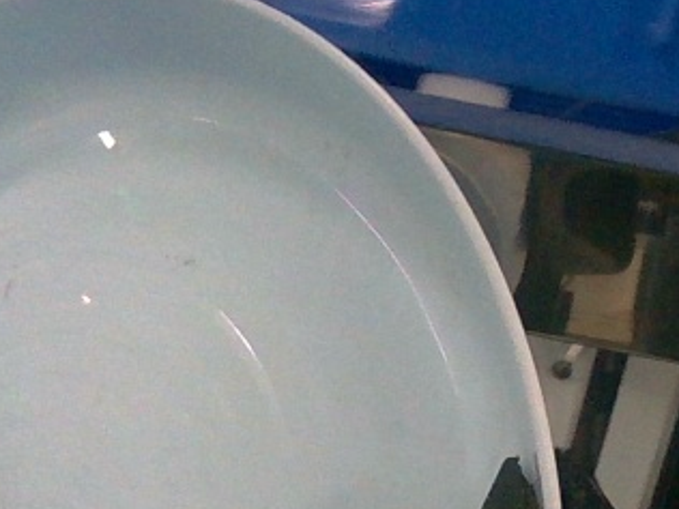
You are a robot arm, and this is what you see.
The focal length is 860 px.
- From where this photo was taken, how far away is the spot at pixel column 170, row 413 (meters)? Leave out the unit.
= 0.132
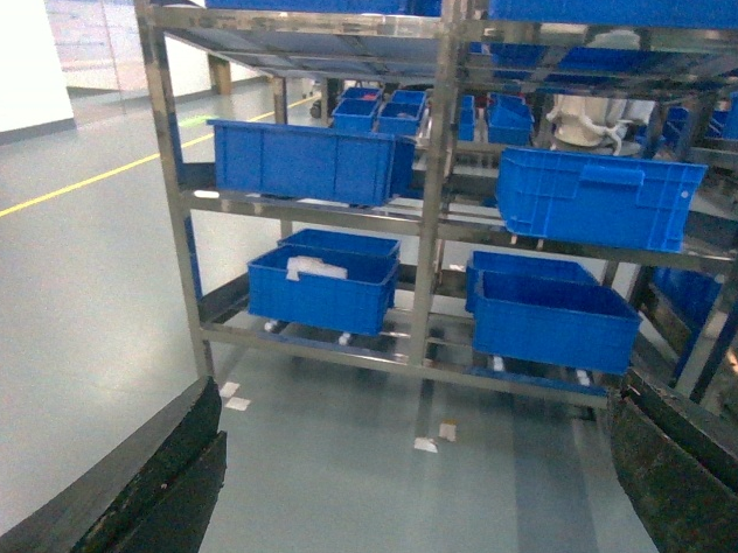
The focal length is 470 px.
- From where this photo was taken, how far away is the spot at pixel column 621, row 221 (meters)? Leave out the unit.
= 0.885
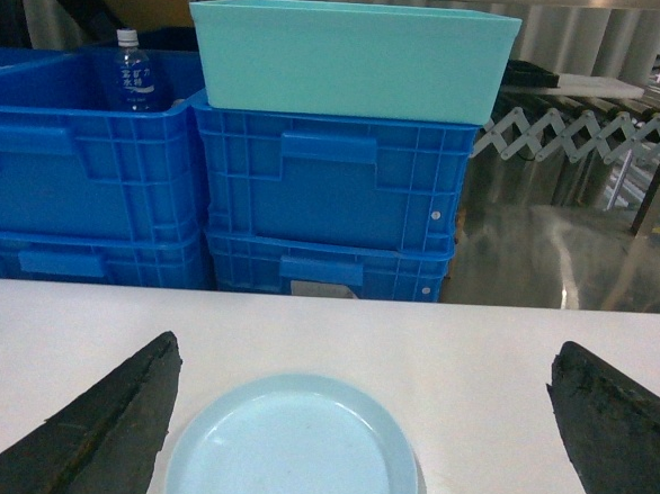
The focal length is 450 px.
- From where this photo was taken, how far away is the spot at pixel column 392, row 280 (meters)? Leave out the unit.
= 0.578
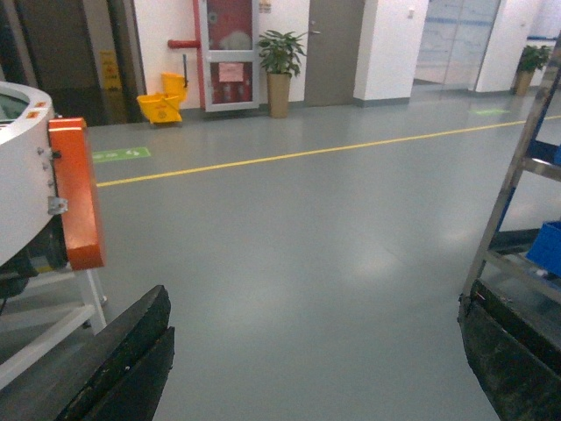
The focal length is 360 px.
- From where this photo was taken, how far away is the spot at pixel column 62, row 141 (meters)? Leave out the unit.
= 0.967
